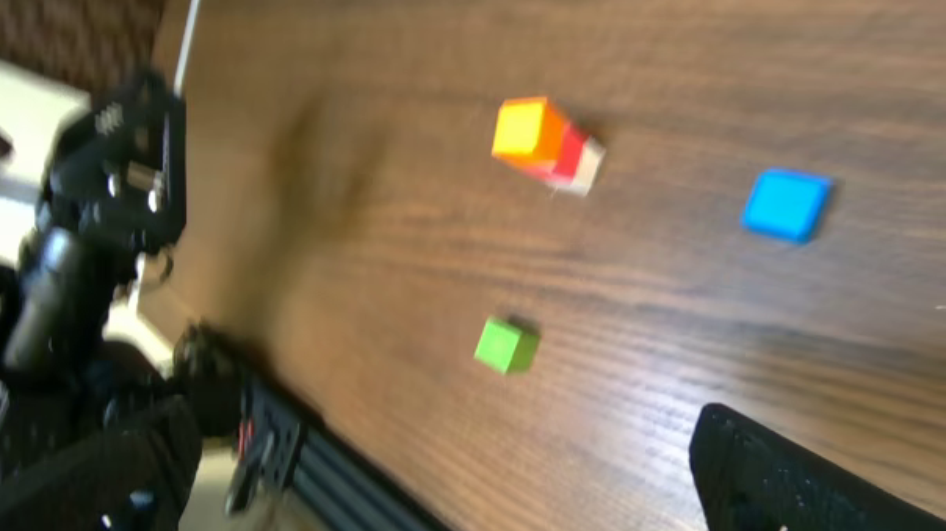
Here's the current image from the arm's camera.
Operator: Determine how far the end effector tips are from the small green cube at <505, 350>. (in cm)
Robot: 22.0cm
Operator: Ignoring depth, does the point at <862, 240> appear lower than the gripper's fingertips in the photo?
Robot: no
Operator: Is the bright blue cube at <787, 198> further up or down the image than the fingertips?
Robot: up
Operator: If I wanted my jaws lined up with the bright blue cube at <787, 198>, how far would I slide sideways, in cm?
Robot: 14.6cm right
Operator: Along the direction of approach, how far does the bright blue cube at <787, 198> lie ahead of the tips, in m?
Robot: 0.156m
